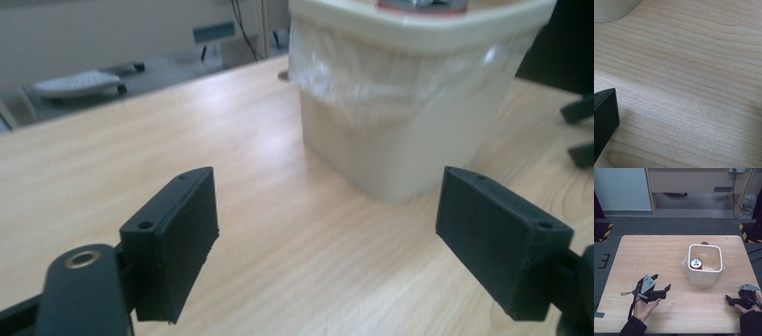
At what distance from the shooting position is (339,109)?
0.733 ft

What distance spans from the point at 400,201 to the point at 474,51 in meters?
0.13

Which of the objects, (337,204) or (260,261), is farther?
(337,204)

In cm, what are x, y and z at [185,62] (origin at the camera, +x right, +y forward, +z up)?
(-80.4, 221.2, 76.2)

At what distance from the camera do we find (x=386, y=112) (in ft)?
0.69

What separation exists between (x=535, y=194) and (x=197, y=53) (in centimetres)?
245.6

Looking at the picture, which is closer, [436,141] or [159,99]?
[436,141]

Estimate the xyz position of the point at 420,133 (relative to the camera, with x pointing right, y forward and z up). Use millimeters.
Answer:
(89, 222, 25)

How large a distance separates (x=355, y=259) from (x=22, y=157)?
0.36 metres

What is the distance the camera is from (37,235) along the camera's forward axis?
0.800 feet

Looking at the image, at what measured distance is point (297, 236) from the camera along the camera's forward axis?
0.786 ft

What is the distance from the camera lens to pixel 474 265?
0.09 m

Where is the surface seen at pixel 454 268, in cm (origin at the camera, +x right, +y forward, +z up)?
(11.1, 21.6, -7.0)

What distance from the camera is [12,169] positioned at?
1.021 feet

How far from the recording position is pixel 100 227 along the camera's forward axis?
24.8cm

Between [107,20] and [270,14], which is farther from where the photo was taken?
[270,14]

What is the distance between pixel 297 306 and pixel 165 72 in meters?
2.21

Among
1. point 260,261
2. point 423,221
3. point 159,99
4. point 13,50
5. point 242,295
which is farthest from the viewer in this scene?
point 13,50

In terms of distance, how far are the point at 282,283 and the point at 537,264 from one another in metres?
0.17

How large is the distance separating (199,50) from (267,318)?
8.303ft

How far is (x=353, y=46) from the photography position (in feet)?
0.69

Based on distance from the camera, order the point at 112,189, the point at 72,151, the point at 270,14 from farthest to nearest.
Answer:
the point at 270,14 → the point at 72,151 → the point at 112,189

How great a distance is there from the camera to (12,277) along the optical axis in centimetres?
21.4
